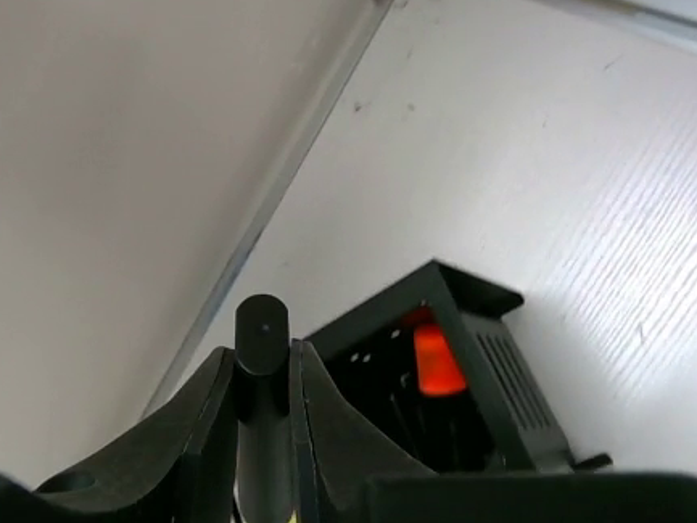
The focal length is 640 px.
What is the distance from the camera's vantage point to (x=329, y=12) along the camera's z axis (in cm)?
47.8

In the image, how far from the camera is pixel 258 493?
159mm

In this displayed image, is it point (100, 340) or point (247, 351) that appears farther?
point (100, 340)

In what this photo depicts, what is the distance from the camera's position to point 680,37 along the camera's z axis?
380 millimetres

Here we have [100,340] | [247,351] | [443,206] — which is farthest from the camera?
[100,340]

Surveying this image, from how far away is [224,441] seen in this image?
10.5 centimetres

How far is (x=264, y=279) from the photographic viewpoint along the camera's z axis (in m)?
0.50

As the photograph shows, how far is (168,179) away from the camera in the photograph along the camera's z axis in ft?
1.48

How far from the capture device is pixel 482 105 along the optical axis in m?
0.43

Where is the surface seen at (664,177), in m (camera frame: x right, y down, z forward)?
(0.172, -0.046, 0.366)

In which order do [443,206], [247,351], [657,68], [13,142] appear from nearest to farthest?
[247,351] < [13,142] < [657,68] < [443,206]

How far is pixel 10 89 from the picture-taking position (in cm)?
33.8

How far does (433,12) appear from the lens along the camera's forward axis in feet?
1.51

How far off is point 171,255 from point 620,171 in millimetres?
319

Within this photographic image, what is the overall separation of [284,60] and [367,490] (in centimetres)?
46.9

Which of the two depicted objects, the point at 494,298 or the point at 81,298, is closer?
the point at 494,298

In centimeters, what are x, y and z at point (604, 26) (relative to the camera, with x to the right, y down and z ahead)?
(15.2, -14.0, 39.7)

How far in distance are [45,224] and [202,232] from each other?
0.13 m

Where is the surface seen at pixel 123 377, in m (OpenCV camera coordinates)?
(-0.192, 0.099, 0.525)

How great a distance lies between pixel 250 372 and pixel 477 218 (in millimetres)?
309

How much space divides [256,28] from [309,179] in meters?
0.12

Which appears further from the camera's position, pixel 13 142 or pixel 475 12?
pixel 475 12

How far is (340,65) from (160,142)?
15.7 cm
